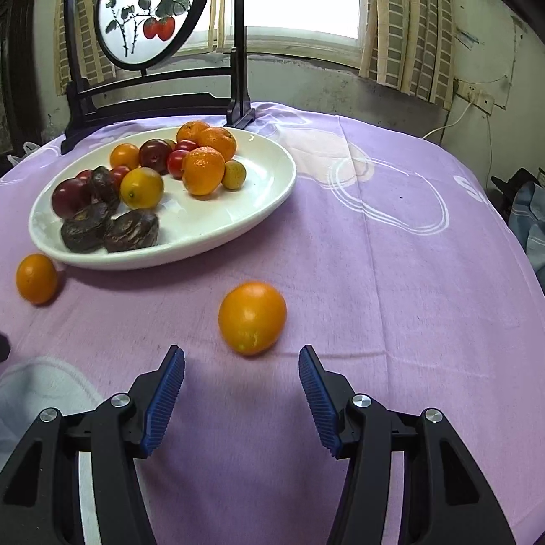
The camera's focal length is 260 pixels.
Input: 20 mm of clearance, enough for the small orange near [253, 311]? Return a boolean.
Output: false
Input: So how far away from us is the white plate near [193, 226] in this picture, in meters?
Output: The white plate near [193, 226] sits about 0.193 m away.
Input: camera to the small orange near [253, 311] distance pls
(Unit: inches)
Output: 4.8 in or so.
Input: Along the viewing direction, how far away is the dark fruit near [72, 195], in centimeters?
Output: The dark fruit near [72, 195] sits about 17.9 cm away.
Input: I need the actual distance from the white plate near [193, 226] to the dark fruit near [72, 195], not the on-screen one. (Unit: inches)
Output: Around 4.5 in, point to point.
